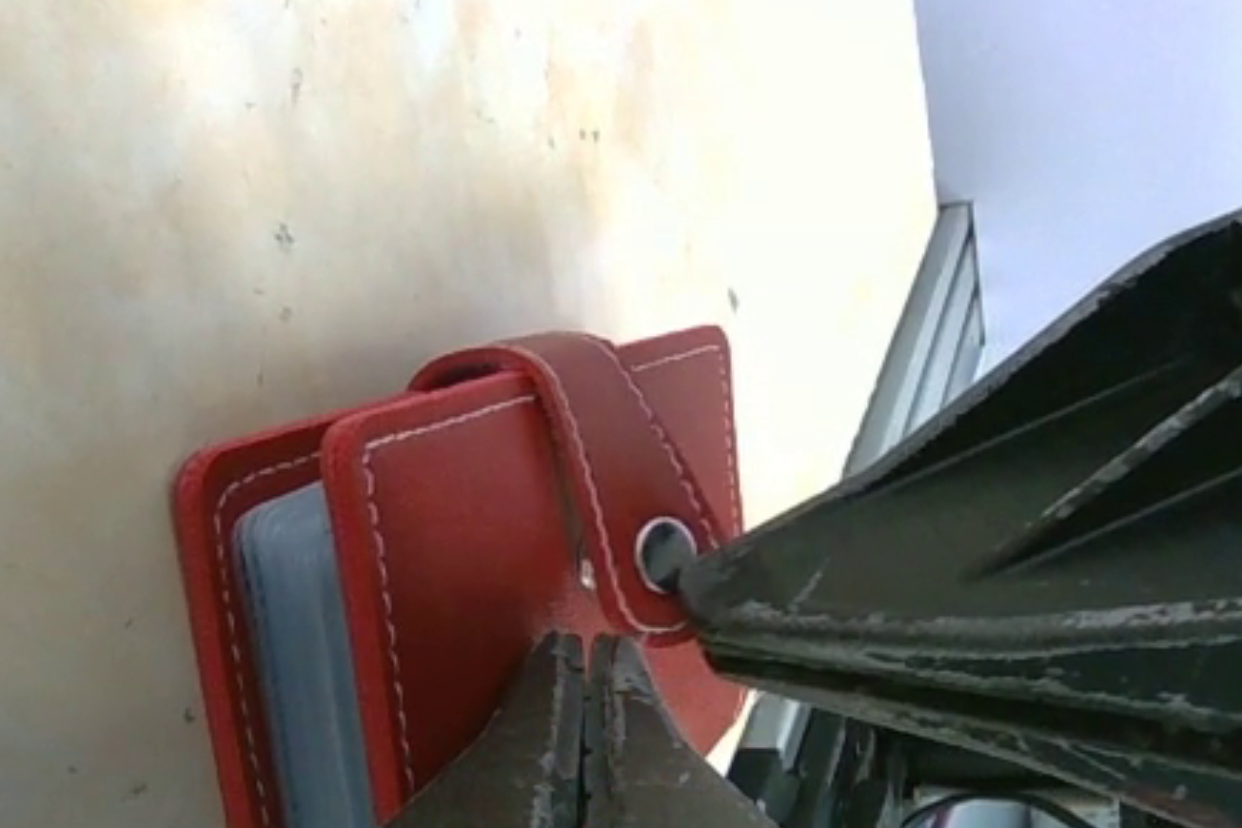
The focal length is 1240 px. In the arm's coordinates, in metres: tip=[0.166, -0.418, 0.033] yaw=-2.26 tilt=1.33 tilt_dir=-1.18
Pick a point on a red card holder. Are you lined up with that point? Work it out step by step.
Red card holder: pixel (558, 435)
Spot straight below the gripper: (583, 659)
Error right in the image: about -0.010 m
Error up in the image: about 0.025 m
Image right, in the arm's axes = (cos(yaw), sin(yaw)) = (cos(-2.26), sin(-2.26)) = (-0.636, -0.772)
Image up, in the arm's axes = (-sin(yaw), cos(yaw)) = (0.772, -0.636)
Move = error right * image right + error up * image up = -0.010 * (-0.636, -0.772) + 0.025 * (0.772, -0.636) = (0.026, -0.008) m
Goal = tip + move = (0.166, -0.418) + (0.026, -0.008) = (0.192, -0.426) m
Distance to move = sqrt(0.026^2 + (-0.008)^2) = 0.027 m
Lined up (within 0.02 m)? 0.027 >= 0.02, so no
